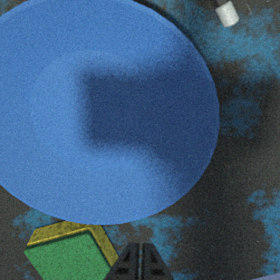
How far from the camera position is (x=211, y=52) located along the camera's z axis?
19.5 centimetres

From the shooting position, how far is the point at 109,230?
0.919ft

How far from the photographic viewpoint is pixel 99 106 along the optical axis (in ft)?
0.702

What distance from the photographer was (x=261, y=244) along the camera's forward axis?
0.925 feet

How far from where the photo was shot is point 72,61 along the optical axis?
0.649ft

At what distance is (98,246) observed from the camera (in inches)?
10.13
